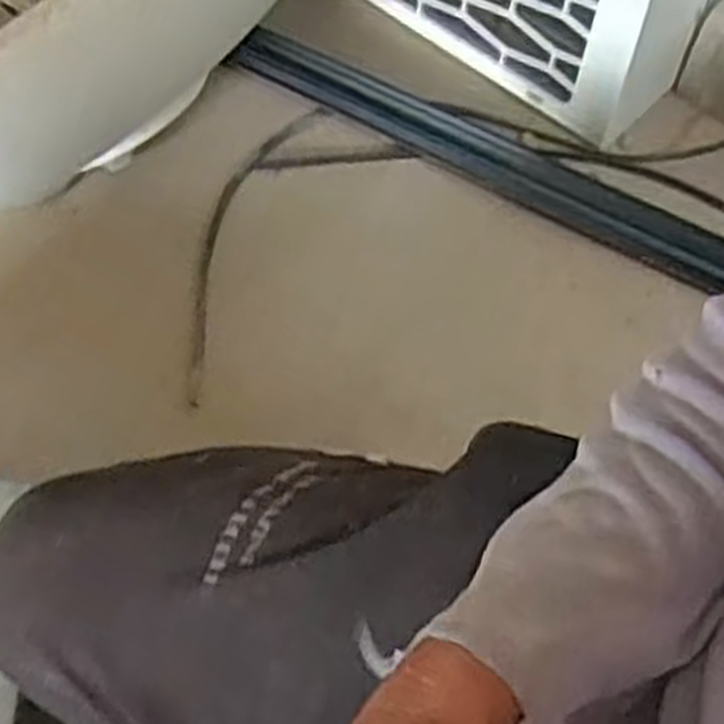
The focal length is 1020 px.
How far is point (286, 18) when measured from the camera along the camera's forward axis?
103.2cm

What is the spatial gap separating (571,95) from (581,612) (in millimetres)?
679

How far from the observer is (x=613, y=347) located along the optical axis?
2.755 ft

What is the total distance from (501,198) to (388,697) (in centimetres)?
64.7

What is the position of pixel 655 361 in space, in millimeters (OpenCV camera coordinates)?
(102, -1, 369)

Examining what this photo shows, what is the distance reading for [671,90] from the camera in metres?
0.958

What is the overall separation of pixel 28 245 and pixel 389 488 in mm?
488

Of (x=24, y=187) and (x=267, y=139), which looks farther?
(x=267, y=139)

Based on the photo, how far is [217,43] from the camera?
2.409 feet

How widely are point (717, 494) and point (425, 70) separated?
72.5cm

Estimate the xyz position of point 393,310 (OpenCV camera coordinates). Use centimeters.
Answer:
(2.5, -4.4, 86.6)

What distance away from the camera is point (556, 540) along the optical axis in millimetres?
329

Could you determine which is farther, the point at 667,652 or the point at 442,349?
the point at 442,349

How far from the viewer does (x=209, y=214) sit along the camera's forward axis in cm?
88.4

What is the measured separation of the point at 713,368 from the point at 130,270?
0.591 m

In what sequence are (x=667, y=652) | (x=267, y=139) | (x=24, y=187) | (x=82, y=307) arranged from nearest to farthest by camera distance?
1. (x=667, y=652)
2. (x=24, y=187)
3. (x=82, y=307)
4. (x=267, y=139)

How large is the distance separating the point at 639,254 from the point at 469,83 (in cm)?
23.0

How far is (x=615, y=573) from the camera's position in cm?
32.3

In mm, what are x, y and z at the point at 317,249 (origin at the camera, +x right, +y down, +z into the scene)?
(-40, -98, 881)

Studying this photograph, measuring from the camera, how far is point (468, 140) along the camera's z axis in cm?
91.7

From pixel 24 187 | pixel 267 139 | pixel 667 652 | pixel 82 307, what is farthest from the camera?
pixel 267 139

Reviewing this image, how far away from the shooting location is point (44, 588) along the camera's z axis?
50.3 centimetres

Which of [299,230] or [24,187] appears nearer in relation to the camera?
[24,187]
